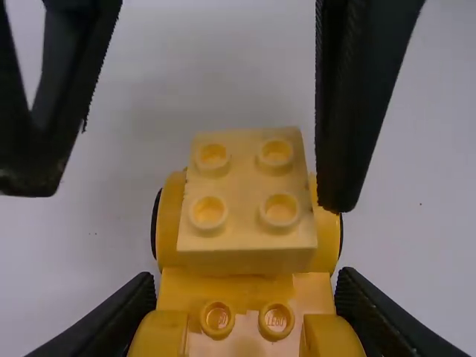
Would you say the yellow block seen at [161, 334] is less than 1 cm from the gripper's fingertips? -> no
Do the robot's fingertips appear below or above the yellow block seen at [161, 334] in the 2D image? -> above
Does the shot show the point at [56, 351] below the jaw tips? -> yes
